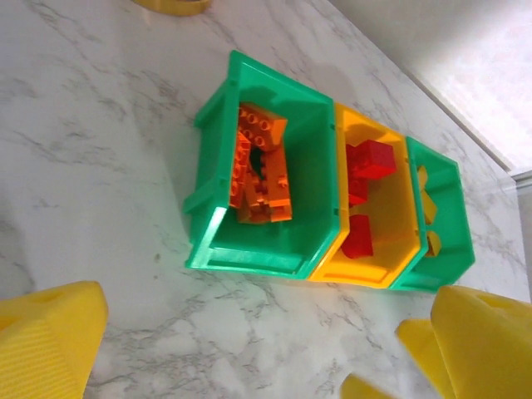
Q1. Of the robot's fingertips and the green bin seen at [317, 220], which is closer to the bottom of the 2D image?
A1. The robot's fingertips are nearer the bottom of the 2D image than the green bin seen at [317, 220].

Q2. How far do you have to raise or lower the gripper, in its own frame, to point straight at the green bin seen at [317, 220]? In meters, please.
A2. For the arm to point straight at the green bin seen at [317, 220], its up/down shift in the gripper's own frame is 0.095 m down.

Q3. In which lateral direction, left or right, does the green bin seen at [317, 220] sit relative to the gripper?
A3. Should be right.

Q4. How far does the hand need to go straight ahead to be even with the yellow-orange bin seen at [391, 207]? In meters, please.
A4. About 0.260 m, forward only.

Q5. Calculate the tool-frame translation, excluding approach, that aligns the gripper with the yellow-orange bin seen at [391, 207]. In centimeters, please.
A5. The in-plane displacement from the gripper axis to the yellow-orange bin seen at [391, 207] amounts to 14.2 cm right and 12.4 cm down.

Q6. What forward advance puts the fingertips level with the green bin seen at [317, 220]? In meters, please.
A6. Something like 0.186 m.

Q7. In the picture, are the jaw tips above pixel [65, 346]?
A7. Yes.

